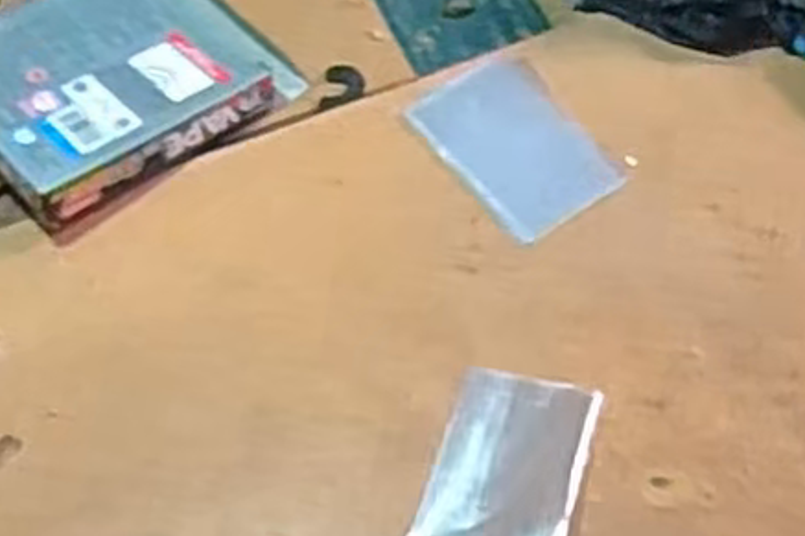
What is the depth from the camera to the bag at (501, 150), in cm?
67.2
